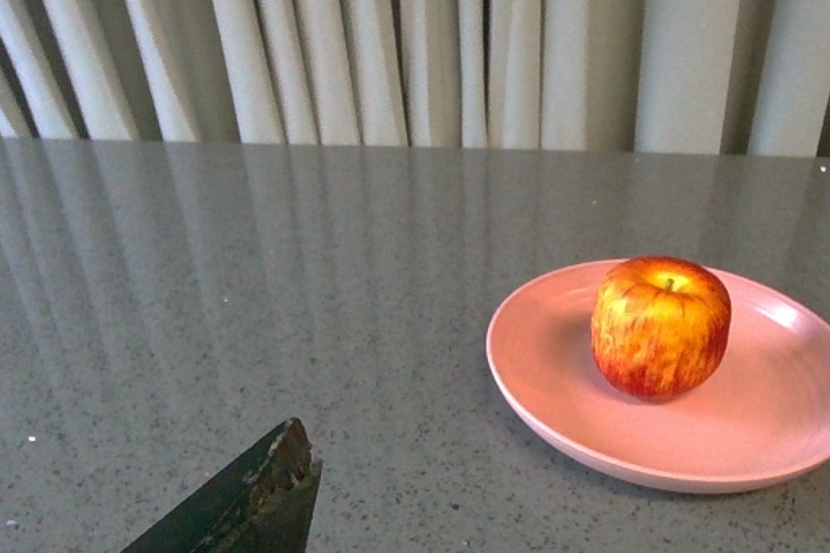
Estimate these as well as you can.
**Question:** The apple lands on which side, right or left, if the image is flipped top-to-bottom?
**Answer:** right

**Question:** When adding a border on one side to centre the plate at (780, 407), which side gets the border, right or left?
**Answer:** right

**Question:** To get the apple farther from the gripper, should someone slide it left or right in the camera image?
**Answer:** right

